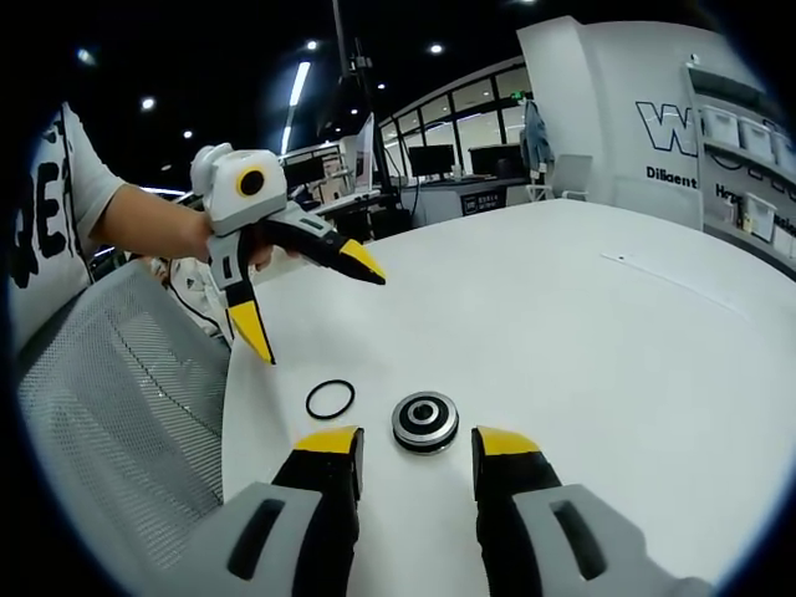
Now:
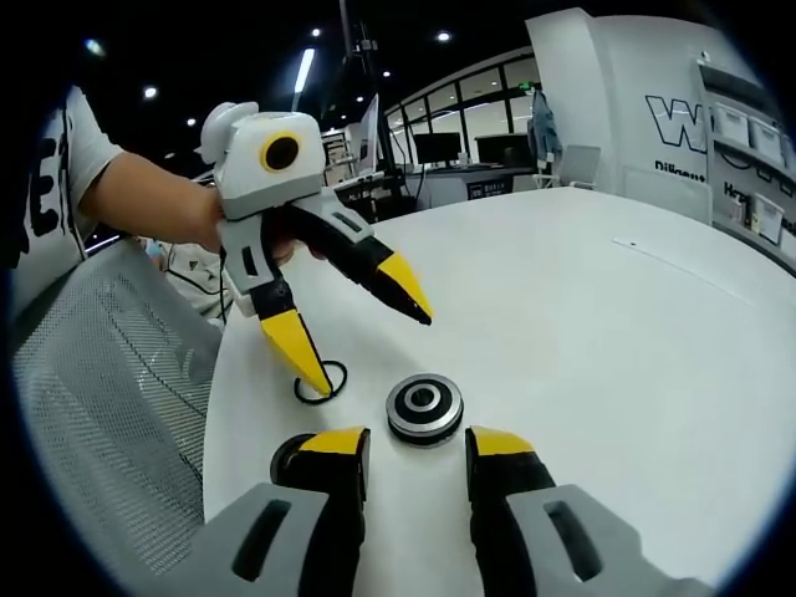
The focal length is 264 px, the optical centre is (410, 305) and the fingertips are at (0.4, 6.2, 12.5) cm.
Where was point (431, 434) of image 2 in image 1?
[432, 443]
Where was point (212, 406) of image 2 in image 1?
[226, 426]
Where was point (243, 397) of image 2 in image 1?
[256, 416]
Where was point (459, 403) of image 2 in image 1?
[455, 416]
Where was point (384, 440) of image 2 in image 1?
[390, 449]
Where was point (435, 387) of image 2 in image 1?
[434, 403]
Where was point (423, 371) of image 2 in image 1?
[423, 387]
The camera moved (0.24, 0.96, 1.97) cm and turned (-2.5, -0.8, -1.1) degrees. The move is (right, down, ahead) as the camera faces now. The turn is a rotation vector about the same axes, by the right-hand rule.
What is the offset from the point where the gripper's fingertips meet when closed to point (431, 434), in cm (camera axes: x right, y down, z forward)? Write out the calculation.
In image 1: (432, 443)
Lens distortion: small
With the camera's turn undone = (432, 443) rotated by (2.5, 0.8, 1.1) degrees = (433, 429)
Disparity in y = 429 - 434 = -5 px, too small to triangulate
Depth by eye ~ 12.2 cm
Right of the camera ~ 1.1 cm
Down from the camera ~ 6.6 cm
Offset = (right, down, depth) - fingertips = (1.1, 6.6, 12.2) - (0.4, 6.2, 12.5) = (0.7, 0.4, -0.3) cm
Would closing now pinch that exact spot? yes
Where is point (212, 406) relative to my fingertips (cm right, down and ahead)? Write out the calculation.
In image 1: (226, 426)
Lens distortion: too large to triangulate
Depth by eye ~ 17.0 cm
Right of the camera ~ -17.5 cm
Down from the camera ~ 8.9 cm
Offset = (right, down, depth) - fingertips = (-17.5, 8.9, 17.0) - (0.4, 6.2, 12.5) = (-17.9, 2.7, 4.5) cm
Would closing now pinch that exact spot? no
